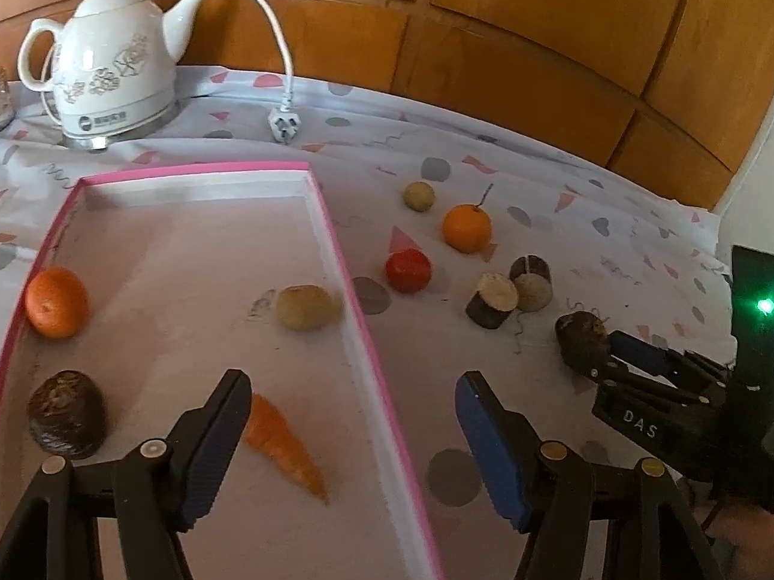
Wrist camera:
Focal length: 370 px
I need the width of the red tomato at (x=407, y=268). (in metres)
0.030 m
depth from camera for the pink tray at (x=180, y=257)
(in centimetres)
21.9 cm
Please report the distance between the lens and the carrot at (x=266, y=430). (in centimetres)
14.2 cm
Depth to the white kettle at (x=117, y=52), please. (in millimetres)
250 mm
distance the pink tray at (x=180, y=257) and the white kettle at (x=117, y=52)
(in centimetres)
23.5 cm
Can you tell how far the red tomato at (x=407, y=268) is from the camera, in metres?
0.229 m
